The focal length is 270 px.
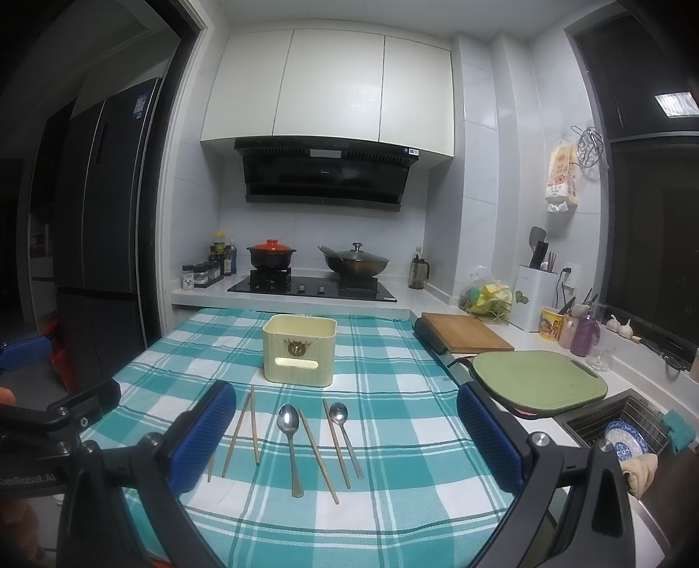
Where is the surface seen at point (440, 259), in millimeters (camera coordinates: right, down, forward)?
(484, -217, 1293)

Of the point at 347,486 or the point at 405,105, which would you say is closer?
the point at 347,486

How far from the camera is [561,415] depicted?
37.2 cm

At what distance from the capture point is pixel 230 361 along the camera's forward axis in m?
0.636

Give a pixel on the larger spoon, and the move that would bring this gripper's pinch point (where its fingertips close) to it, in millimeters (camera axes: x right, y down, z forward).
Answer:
(291,441), offset (-91, 198, 271)

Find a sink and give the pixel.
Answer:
[628,424]

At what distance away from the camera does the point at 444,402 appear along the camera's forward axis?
21.26 inches

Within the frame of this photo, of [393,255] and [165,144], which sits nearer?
[165,144]

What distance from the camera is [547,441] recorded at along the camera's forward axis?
0.060 m

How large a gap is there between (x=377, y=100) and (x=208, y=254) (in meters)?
1.202

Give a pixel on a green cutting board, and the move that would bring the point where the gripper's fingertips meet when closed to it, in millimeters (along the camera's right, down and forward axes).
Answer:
(539,380), offset (450, 146, 356)

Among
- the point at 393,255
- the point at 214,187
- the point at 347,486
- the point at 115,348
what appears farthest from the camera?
the point at 393,255

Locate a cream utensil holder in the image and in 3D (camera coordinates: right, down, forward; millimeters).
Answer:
(299, 350), at (-95, 101, 553)

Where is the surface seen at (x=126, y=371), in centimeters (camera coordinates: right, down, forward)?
(-54.5, 17.3, 48.5)

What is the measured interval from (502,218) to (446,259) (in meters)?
0.350

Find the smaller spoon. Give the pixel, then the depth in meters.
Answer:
(345, 431), 0.446 meters

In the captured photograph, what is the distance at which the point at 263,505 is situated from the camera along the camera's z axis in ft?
0.873

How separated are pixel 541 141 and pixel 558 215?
36.9 centimetres

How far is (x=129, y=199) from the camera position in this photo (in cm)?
81.0

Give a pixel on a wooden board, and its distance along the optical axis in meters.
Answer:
(465, 334), 0.750 meters

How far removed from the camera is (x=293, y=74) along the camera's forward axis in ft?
3.077

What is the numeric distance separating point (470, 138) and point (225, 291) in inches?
51.62

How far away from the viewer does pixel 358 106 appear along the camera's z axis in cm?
101.1
